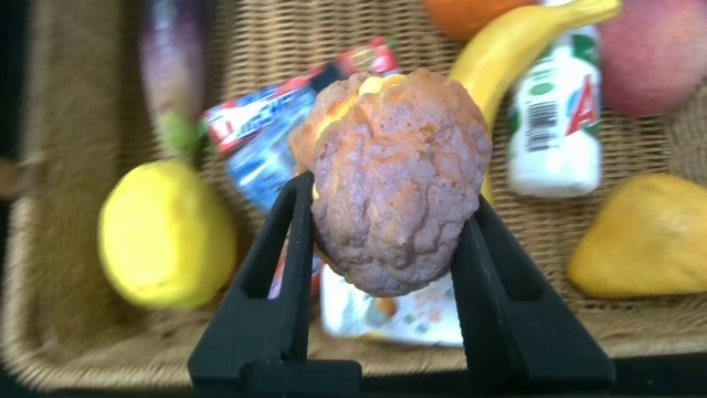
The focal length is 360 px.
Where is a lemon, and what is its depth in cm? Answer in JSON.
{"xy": [166, 226], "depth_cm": 17.5}
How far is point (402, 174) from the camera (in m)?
0.101
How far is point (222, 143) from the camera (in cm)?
22.0
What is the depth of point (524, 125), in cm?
21.2
